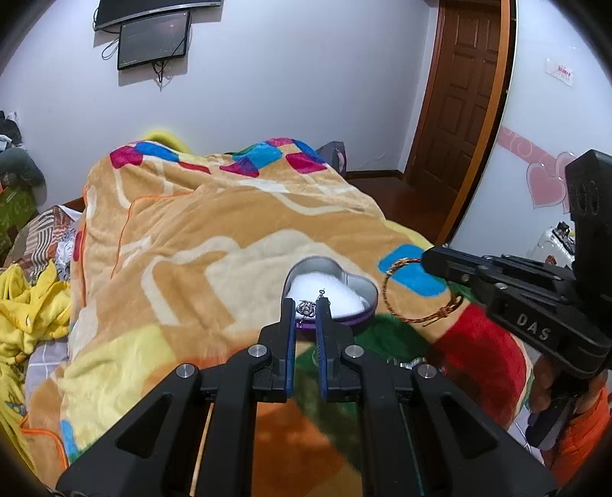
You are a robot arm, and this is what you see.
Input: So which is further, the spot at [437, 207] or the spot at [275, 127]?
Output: The spot at [437, 207].
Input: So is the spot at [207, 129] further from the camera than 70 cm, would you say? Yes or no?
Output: Yes.
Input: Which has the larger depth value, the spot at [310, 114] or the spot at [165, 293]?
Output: The spot at [310, 114].
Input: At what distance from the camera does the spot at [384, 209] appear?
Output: 167 cm.
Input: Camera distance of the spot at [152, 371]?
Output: 14 cm.
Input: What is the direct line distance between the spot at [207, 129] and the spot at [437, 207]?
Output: 188 cm.
